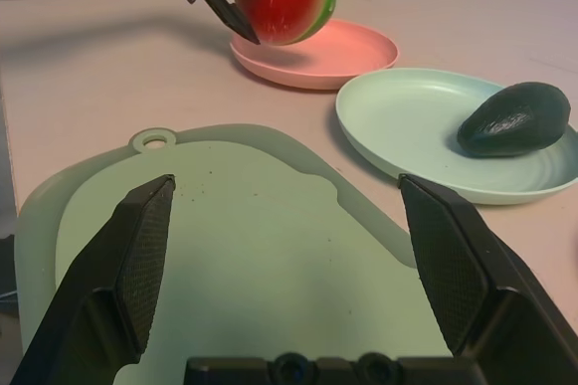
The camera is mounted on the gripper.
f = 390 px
> Does a push to the right in the image carry the avocado toward or away from the watermelon wedge?
away from
> Scanning the photo bottom row first and moving up, which gets encountered earlier, the watermelon wedge or the avocado?
the avocado
> From the camera's angle, does the avocado head right if it's pushed away from the watermelon wedge?
yes
> If you slide a sheet of paper up over the printed photo from its bottom edge, which of the watermelon wedge or the avocado gets hidden first?
the avocado
